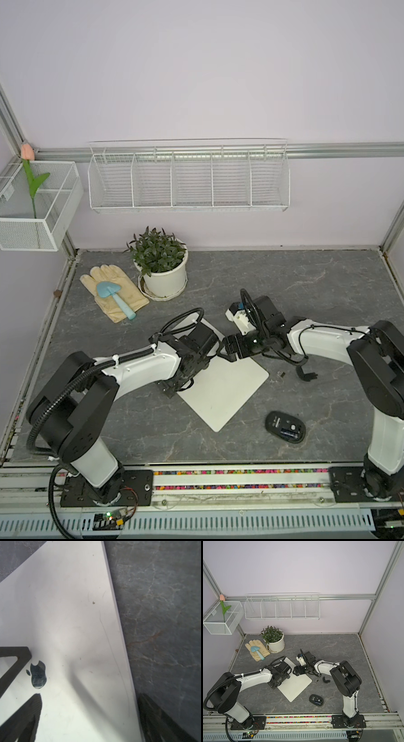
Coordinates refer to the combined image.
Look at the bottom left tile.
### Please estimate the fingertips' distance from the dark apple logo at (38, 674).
8.1 cm

